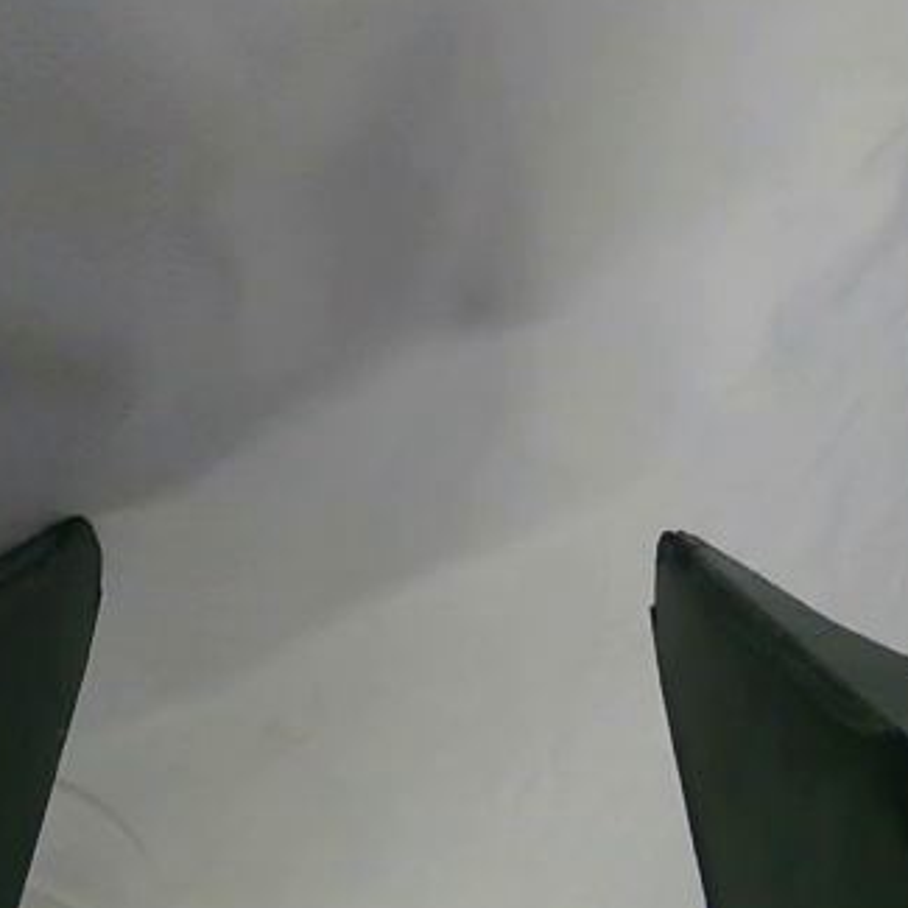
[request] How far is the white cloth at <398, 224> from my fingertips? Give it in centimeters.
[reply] roughly 4.6 centimeters
